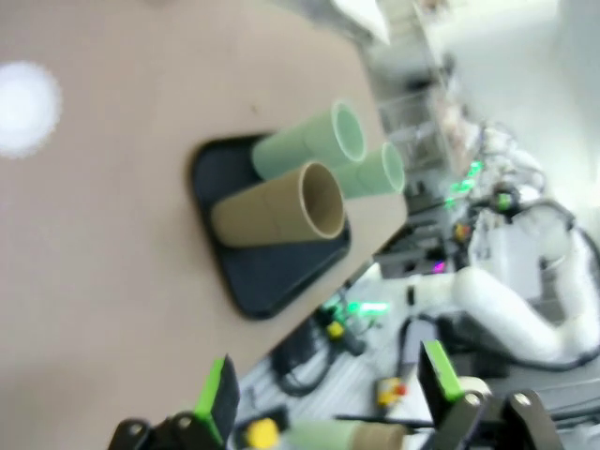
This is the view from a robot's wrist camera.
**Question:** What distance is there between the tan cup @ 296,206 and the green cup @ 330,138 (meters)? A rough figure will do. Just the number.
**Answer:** 0.13

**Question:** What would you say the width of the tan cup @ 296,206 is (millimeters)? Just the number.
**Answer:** 73

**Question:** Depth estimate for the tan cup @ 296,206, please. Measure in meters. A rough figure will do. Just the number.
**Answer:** 0.35

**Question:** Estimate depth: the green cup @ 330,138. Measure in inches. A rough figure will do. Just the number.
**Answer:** 17

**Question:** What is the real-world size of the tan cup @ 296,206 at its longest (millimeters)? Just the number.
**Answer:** 163

